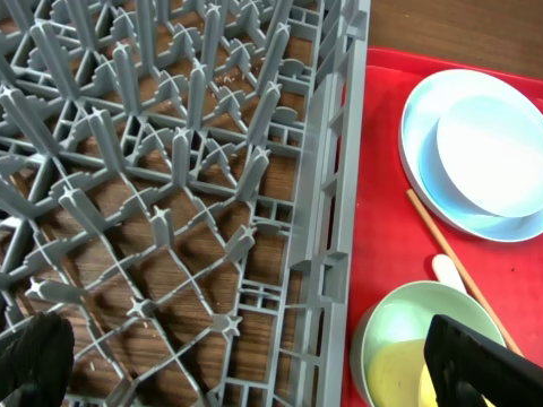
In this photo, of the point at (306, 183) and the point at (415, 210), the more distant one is the point at (415, 210).
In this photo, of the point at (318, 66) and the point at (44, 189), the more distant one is the point at (318, 66).
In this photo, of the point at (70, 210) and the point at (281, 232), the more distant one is the point at (281, 232).
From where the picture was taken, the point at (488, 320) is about 0.283 metres away.
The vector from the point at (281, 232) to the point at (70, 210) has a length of 0.159 metres.
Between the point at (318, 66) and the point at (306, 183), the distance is 0.139 metres.
